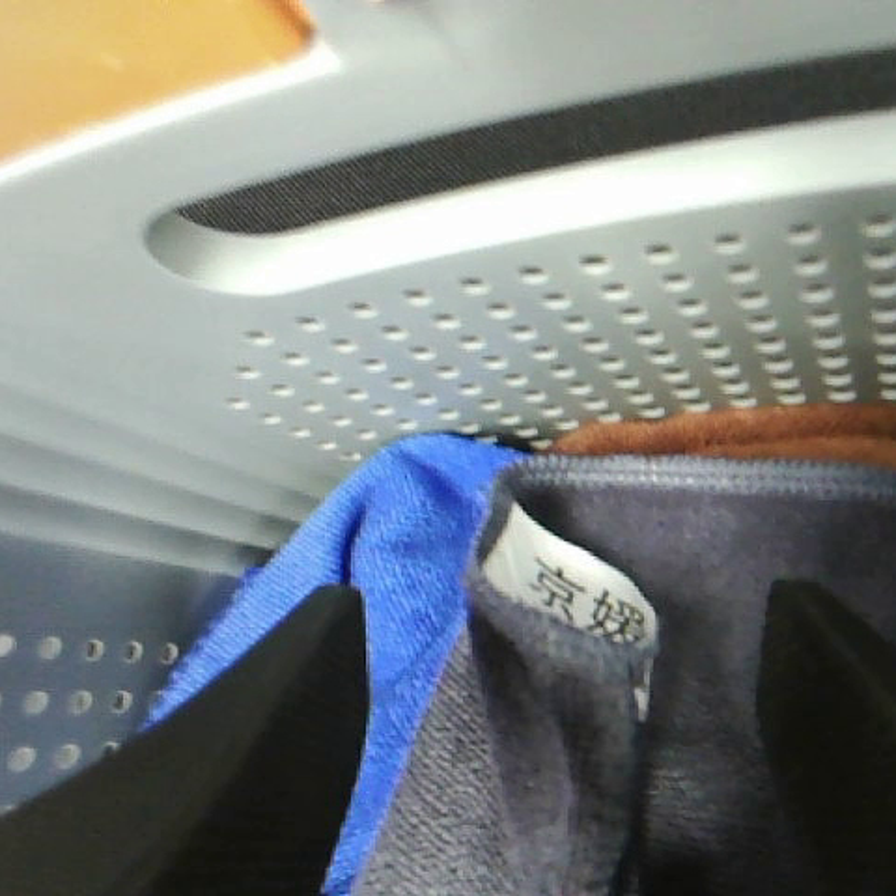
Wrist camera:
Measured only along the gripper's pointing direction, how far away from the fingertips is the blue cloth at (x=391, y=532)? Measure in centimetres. 6.8cm
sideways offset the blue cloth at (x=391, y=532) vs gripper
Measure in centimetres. left by 3.4cm
